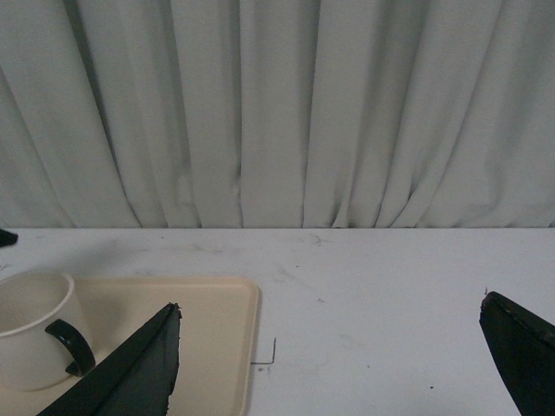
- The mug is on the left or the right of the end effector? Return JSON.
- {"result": "left"}
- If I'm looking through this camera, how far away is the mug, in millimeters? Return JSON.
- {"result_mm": 332}
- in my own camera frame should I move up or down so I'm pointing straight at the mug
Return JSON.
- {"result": "down"}
